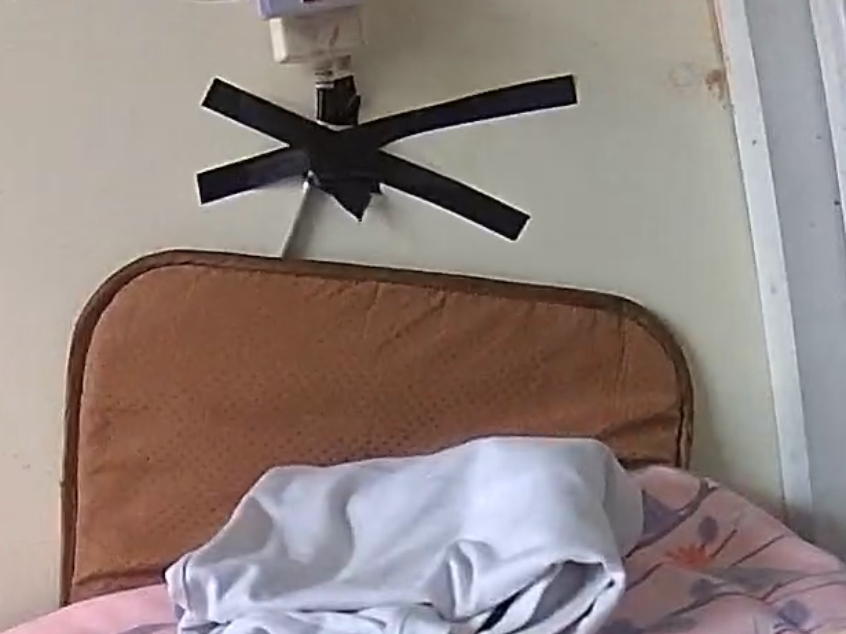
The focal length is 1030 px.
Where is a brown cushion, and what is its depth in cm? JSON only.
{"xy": [213, 370], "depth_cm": 57.1}
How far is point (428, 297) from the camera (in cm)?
59.3
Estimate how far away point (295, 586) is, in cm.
42.7
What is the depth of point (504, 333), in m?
0.606
